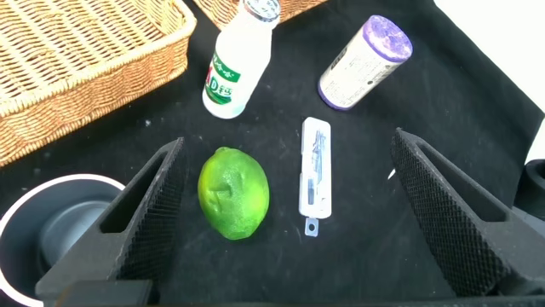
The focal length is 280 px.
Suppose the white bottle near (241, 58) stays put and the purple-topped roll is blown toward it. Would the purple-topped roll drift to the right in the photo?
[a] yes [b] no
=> [b] no
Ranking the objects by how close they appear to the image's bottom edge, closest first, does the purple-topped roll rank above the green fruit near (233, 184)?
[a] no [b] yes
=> [a] no
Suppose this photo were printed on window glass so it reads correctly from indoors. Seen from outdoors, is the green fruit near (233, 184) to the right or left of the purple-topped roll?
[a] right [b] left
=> [a] right
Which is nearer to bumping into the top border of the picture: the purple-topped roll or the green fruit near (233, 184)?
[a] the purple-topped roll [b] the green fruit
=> [a] the purple-topped roll
